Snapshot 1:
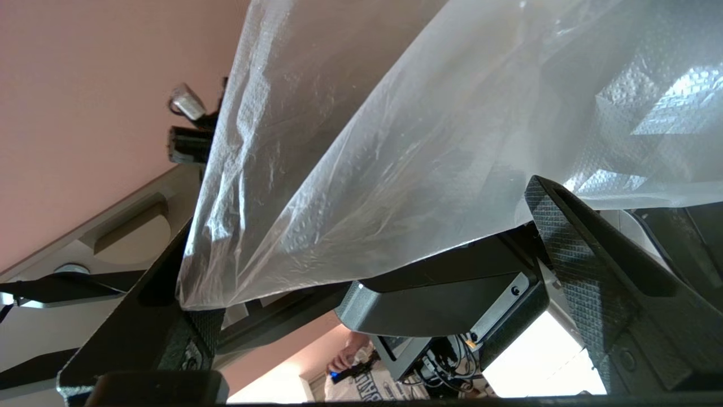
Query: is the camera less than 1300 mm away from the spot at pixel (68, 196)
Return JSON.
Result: {"answer": true}
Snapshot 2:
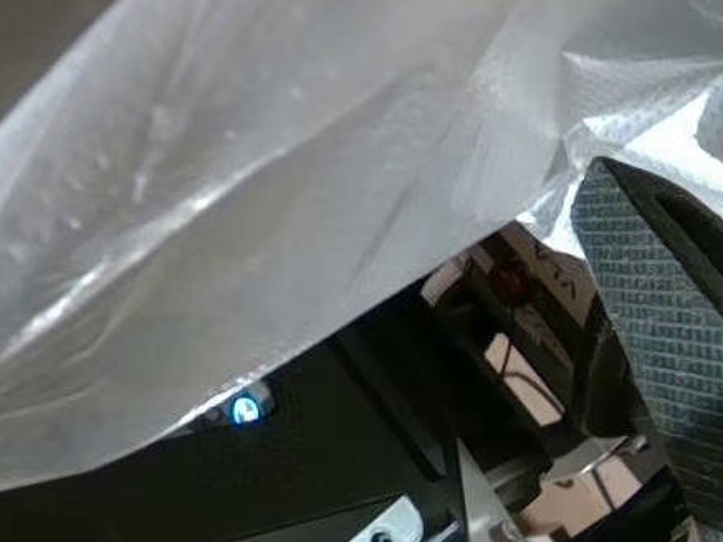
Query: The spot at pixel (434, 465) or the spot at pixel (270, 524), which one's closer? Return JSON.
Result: {"answer": "spot at pixel (270, 524)"}
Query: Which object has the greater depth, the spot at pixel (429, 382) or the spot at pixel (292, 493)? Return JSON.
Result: {"answer": "spot at pixel (429, 382)"}
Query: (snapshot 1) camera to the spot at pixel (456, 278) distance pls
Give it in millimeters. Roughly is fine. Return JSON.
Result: {"answer_mm": 375}
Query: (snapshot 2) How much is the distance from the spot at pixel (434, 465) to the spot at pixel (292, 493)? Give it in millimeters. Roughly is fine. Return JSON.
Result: {"answer_mm": 82}
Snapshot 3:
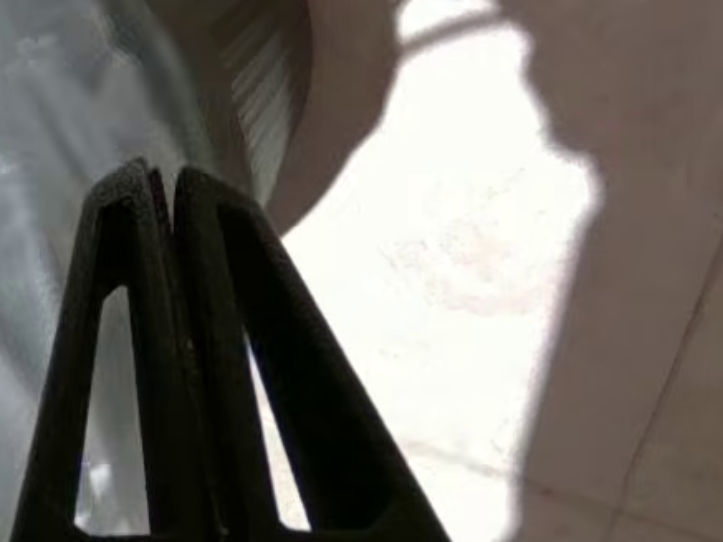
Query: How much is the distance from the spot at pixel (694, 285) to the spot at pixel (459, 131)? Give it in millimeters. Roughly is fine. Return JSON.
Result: {"answer_mm": 126}
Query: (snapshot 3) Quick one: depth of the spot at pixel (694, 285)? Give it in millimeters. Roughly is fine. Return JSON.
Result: {"answer_mm": 535}
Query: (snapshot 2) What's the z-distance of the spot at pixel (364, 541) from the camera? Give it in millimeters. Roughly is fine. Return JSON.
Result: {"answer_mm": 464}
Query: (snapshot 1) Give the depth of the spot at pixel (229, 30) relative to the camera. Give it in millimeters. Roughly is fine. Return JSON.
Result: {"answer_mm": 696}
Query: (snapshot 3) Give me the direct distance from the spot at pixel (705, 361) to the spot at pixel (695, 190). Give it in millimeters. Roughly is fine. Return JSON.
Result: {"answer_mm": 85}
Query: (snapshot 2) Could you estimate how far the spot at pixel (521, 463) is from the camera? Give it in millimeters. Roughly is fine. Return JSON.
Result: {"answer_mm": 538}
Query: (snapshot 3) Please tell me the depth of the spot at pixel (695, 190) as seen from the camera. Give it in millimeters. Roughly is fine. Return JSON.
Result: {"answer_mm": 517}
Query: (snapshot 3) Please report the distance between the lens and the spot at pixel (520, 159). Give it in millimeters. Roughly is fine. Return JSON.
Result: {"answer_mm": 524}
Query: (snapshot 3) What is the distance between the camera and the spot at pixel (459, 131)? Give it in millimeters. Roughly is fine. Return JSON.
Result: {"answer_mm": 523}
